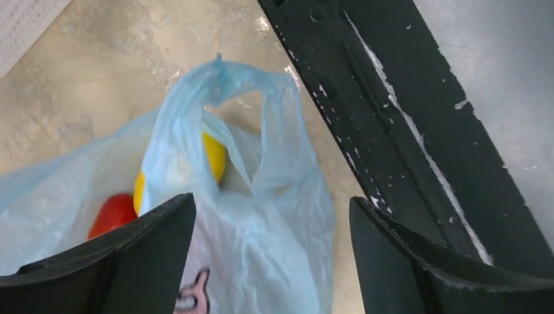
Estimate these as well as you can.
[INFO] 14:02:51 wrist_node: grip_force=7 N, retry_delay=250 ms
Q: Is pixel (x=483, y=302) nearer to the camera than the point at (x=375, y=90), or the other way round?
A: pixel (x=483, y=302)
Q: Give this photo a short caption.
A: Robot gripper above a bag of produce
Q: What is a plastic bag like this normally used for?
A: Carrying groceries
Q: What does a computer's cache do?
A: It keeps frequently used data close at hand so it can be accessed faster.
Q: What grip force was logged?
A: 7 N
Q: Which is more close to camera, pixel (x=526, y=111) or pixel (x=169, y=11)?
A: pixel (x=526, y=111)
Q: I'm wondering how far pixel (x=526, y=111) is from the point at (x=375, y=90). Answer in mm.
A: 118
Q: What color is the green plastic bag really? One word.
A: Blue
